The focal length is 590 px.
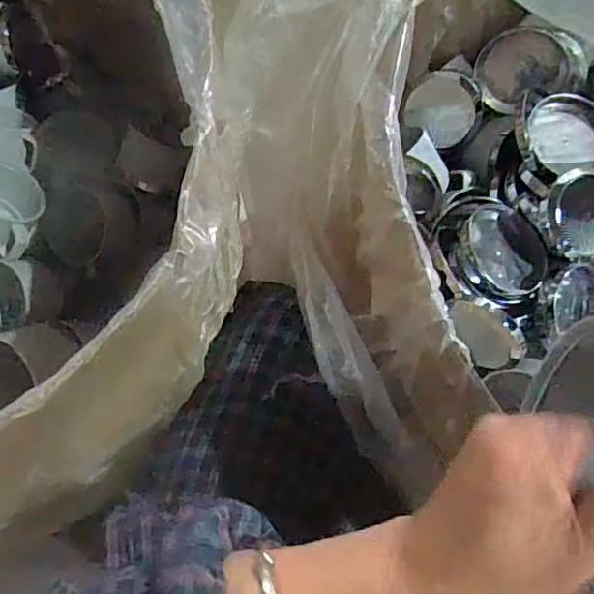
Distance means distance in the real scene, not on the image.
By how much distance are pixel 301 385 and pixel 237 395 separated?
0.170ft

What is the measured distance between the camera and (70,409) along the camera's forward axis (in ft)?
1.251

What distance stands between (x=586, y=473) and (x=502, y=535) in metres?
0.039

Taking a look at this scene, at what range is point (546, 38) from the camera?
589mm

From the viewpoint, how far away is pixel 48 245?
28.02 inches

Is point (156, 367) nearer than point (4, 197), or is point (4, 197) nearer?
point (156, 367)

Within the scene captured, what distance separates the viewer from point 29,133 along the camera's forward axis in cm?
68.2

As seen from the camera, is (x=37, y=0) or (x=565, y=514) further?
(x=37, y=0)

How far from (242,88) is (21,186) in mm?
314

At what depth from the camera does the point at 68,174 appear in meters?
0.707

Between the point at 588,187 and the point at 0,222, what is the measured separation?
60.9cm

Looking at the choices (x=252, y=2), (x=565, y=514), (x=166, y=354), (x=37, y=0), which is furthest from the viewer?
(x=37, y=0)

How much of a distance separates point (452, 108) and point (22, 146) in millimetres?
477

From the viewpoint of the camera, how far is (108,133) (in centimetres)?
71.6

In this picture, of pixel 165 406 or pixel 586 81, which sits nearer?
pixel 165 406

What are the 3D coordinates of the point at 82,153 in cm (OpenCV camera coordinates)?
(-25.6, -17.2, 71.0)

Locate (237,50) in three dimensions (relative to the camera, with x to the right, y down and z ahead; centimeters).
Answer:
(-5.0, -20.9, 50.4)

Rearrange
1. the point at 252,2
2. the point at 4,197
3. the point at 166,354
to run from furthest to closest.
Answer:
the point at 4,197 → the point at 252,2 → the point at 166,354

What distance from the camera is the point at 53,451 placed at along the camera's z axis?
1.305 feet

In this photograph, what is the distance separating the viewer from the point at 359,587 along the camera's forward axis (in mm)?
257

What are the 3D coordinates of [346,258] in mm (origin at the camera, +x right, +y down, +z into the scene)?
(38, -29, 451)

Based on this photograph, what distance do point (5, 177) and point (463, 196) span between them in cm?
49.8

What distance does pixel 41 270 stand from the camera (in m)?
0.711
